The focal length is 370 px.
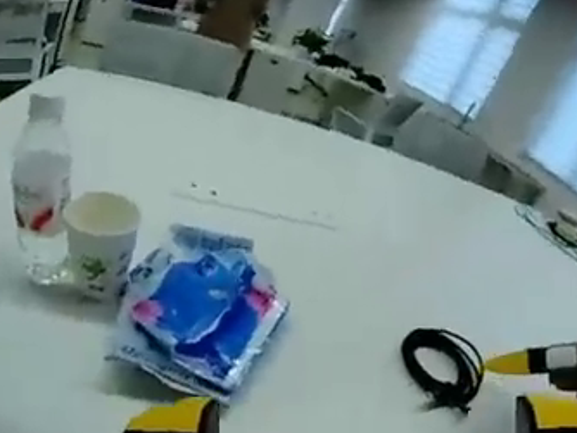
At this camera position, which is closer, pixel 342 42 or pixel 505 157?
pixel 505 157

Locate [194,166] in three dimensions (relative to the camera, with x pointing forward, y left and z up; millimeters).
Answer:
(606, 163, 85)

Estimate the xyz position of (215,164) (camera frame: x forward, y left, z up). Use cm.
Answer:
(63.9, 13.3, 9.2)

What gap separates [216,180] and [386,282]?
1.026 feet

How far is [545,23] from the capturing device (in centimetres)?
229.8

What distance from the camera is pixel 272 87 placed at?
3.147 m

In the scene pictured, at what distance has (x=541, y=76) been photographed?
2325 millimetres

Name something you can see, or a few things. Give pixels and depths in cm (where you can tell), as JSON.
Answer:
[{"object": "bottle", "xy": [40, 188]}, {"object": "cup", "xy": [99, 242], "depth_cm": 26.8}, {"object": "pouch", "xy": [204, 314], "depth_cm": 30.1}]

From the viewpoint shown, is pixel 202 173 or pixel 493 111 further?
pixel 493 111

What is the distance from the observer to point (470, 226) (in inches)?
33.87

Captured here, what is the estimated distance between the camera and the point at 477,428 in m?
0.302

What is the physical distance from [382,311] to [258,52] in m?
2.972

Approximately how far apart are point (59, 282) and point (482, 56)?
3.835 m

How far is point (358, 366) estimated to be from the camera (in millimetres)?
346

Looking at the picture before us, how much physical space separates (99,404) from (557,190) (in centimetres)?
279.6

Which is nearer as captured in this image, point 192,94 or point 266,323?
point 266,323

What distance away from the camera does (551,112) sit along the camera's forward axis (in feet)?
7.237

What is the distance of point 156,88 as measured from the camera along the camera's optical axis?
36.96 inches
